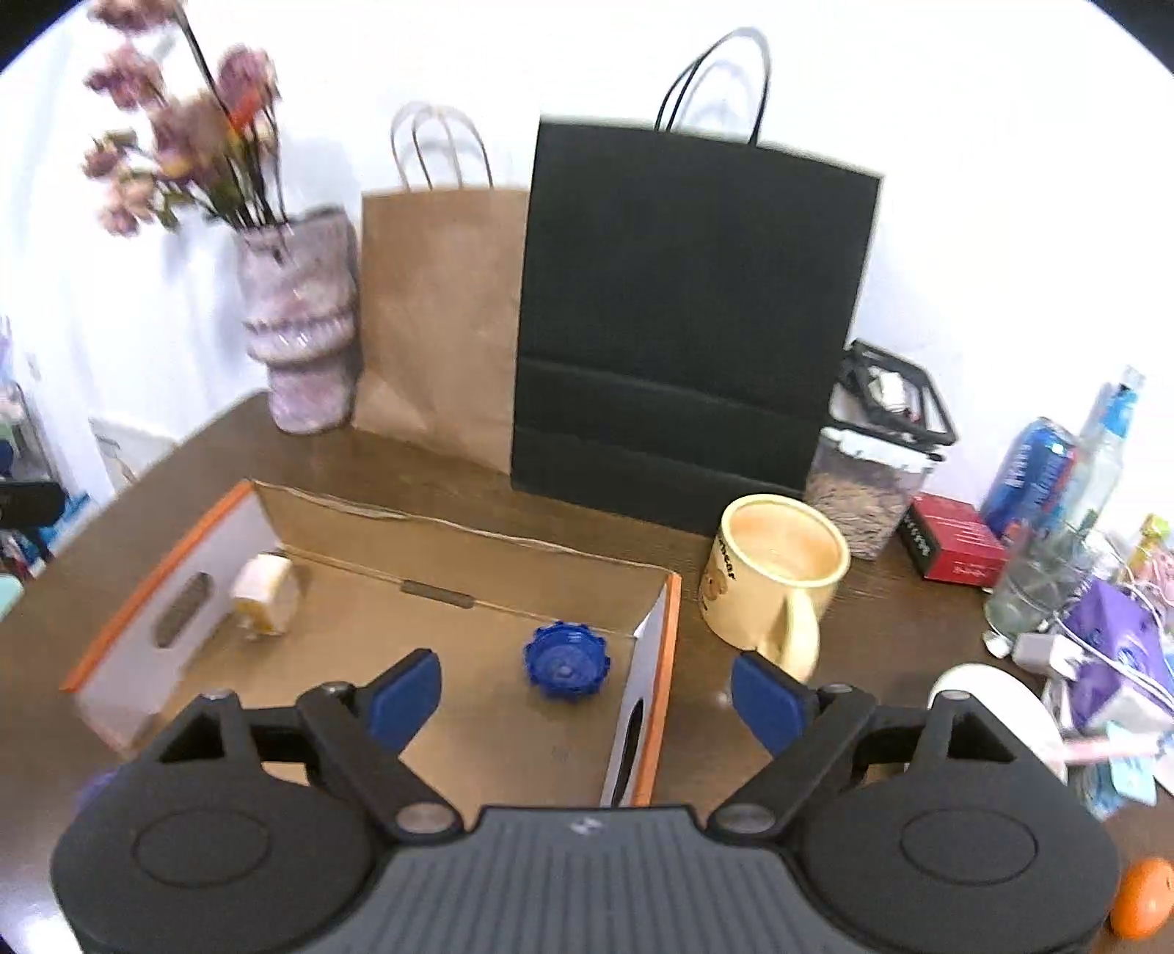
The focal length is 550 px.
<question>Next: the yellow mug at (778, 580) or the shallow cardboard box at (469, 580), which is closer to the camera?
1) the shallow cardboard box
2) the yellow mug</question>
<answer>2</answer>
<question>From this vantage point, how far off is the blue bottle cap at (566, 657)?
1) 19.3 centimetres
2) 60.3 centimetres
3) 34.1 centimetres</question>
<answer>3</answer>
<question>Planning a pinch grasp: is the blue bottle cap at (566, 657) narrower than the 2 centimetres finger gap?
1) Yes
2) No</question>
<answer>2</answer>
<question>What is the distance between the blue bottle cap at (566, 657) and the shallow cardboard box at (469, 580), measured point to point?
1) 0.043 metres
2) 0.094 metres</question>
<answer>2</answer>
